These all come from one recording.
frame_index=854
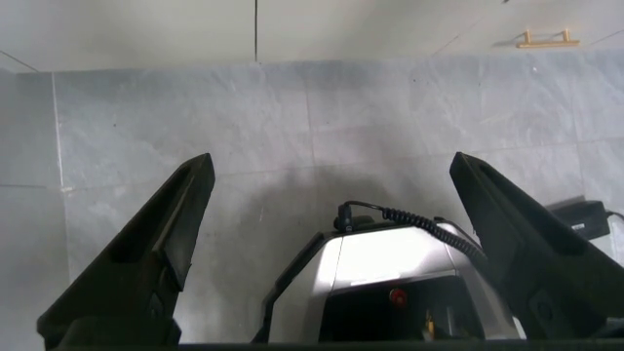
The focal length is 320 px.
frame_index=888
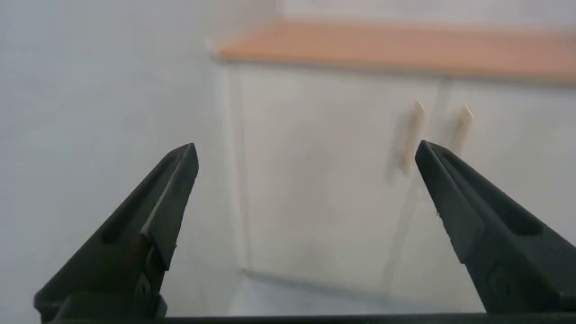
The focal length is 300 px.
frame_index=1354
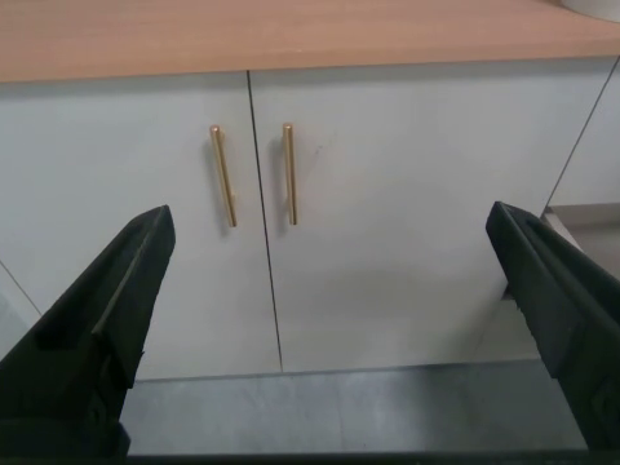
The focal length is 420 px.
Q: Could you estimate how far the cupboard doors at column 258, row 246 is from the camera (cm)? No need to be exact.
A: About 59 cm.
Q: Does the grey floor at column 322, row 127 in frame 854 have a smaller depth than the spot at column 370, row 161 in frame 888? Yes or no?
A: No.
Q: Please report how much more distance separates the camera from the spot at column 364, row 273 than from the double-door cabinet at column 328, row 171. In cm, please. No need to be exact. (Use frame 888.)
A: About 14 cm.
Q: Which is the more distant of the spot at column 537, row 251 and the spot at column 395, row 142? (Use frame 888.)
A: The spot at column 395, row 142.
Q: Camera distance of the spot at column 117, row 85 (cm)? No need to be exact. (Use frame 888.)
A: About 34 cm.
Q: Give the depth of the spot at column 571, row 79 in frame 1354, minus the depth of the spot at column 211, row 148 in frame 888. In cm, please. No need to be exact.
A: -13 cm.
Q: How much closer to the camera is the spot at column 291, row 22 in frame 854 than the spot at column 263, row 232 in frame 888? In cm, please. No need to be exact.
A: 28 cm.
